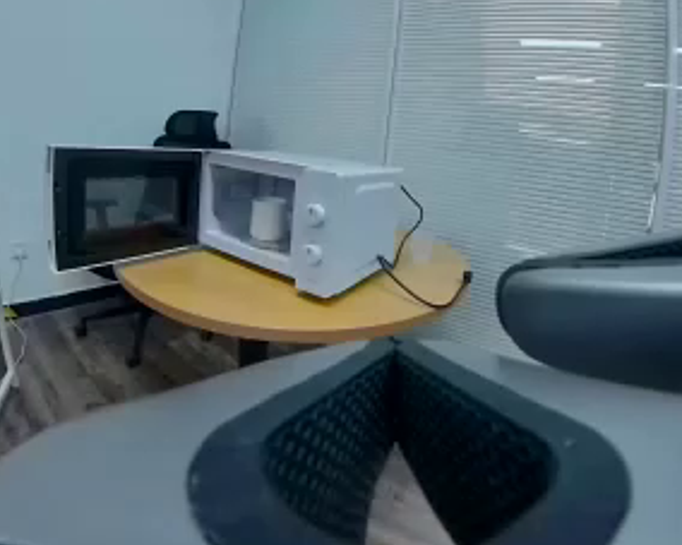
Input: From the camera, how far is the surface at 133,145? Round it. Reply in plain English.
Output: About 1.9 metres from the camera.
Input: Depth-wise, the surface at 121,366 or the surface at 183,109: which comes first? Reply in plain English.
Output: That's the surface at 121,366.
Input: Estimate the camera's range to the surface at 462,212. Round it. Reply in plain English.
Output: Close to 1.4 metres.
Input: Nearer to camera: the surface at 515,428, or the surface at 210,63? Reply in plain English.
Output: The surface at 515,428 sits closer.
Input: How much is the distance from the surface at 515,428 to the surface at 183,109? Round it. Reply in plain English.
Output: It's about 2.5 metres.
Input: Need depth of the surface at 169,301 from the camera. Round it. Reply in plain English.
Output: 0.7 metres.
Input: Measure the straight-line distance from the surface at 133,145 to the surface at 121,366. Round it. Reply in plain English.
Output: 1.2 metres
